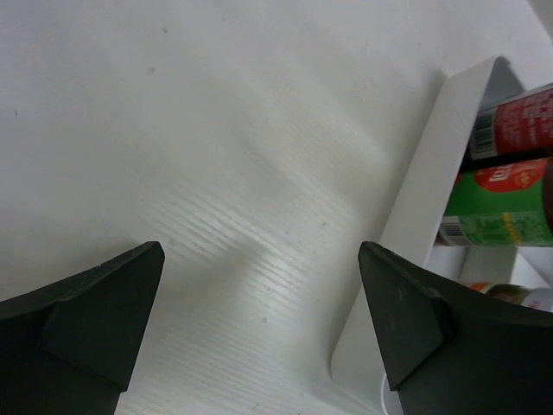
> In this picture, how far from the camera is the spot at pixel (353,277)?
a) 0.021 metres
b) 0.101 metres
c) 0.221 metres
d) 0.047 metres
c
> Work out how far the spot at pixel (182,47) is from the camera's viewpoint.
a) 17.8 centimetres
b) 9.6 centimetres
a
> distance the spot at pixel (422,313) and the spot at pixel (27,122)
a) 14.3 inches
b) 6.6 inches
b
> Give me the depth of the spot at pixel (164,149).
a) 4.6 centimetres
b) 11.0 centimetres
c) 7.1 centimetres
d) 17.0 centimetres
d
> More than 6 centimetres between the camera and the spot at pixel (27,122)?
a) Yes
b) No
a
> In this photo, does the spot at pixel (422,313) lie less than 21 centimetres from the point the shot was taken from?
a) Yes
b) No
a
